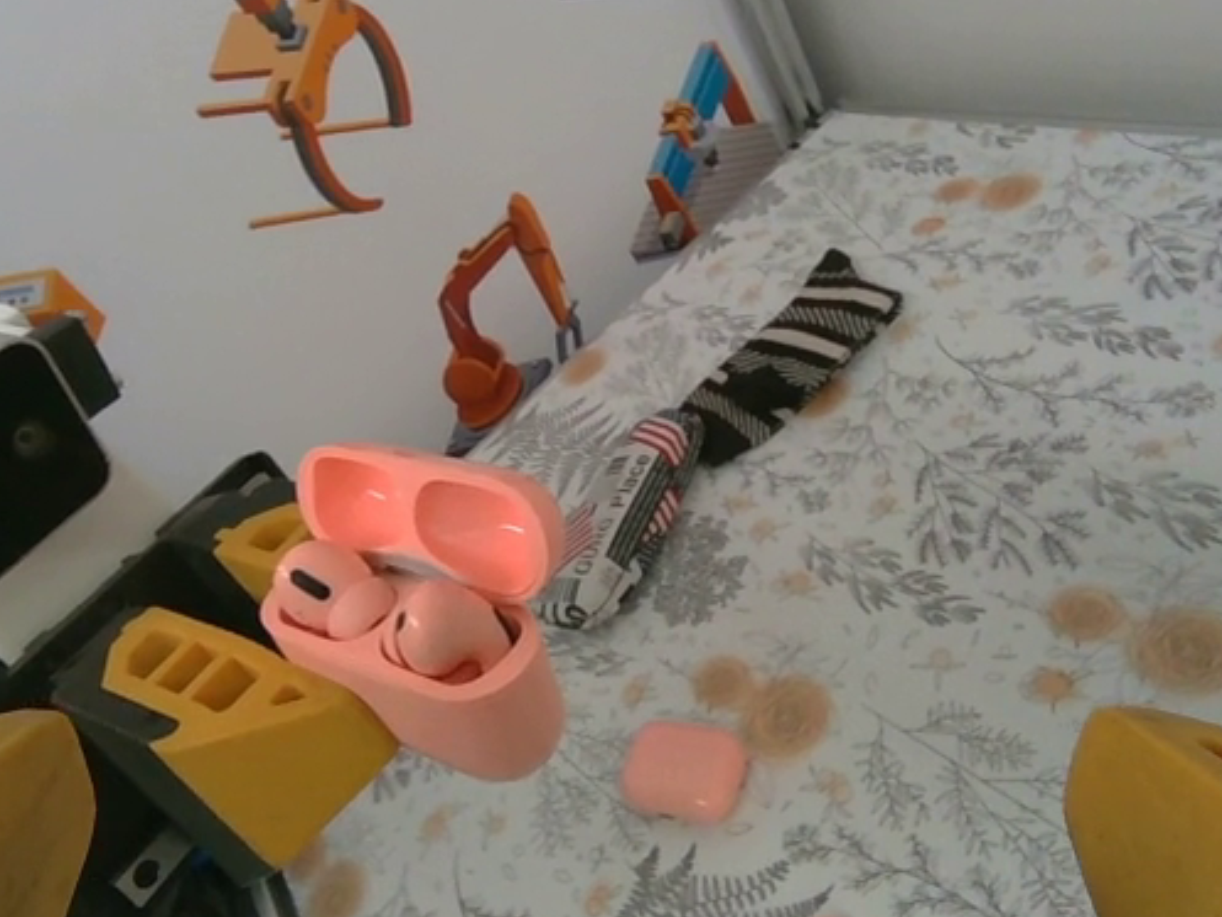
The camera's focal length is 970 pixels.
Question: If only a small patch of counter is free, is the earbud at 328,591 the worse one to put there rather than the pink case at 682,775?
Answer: no

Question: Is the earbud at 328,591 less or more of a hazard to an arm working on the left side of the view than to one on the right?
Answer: more

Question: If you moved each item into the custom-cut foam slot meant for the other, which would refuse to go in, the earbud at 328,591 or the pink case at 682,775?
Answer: the pink case

